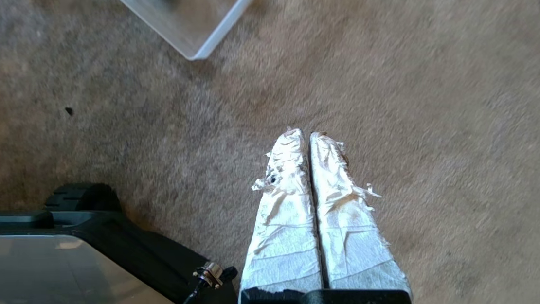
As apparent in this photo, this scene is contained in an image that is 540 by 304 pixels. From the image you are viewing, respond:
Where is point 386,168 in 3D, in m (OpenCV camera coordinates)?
(0.211, 0.031, 0.564)

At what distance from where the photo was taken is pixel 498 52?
0.532 meters

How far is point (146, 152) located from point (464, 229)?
2.013 ft

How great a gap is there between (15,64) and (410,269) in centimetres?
81.4

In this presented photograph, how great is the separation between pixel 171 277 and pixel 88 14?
18.38 inches

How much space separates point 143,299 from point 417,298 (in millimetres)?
507

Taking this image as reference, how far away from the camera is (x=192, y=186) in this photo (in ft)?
1.914

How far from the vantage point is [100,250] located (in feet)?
1.090

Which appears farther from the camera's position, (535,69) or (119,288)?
(535,69)

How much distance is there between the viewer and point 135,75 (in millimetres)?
561

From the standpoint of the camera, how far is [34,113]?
0.578 meters

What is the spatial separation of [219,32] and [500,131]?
0.519 metres

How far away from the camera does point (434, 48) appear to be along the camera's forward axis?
53.4 centimetres

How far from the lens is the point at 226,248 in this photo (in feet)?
1.956

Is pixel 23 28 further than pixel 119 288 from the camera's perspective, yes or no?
Yes

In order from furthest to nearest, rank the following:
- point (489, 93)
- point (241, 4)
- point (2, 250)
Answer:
point (489, 93), point (241, 4), point (2, 250)

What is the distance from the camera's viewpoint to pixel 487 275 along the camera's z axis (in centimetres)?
58.7

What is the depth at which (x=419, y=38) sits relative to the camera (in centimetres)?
53.3

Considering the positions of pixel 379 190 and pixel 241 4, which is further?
pixel 379 190

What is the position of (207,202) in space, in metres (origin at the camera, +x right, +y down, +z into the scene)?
(-0.118, 0.095, 0.586)

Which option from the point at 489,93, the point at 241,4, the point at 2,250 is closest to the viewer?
the point at 2,250

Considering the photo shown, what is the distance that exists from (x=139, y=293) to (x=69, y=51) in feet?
1.465

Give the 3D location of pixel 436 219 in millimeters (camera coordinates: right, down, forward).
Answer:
(311, 126, 572)
